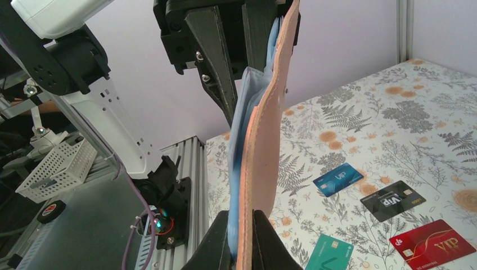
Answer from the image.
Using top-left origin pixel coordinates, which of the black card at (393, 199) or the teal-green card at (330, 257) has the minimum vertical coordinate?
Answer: The black card.
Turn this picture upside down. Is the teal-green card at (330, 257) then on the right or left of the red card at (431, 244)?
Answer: Right.
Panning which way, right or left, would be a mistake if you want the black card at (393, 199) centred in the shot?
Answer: Left.
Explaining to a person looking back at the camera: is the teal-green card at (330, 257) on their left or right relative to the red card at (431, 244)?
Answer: Right.
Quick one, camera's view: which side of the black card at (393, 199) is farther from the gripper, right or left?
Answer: Right.
